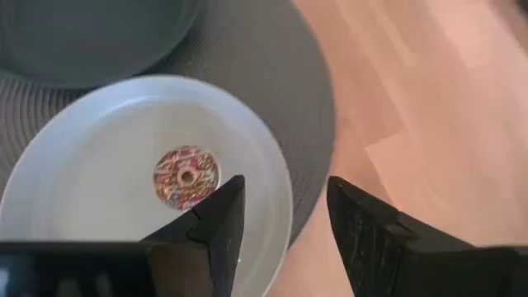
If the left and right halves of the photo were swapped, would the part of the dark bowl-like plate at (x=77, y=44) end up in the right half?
Yes
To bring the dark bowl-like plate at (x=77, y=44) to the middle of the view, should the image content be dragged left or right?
Right
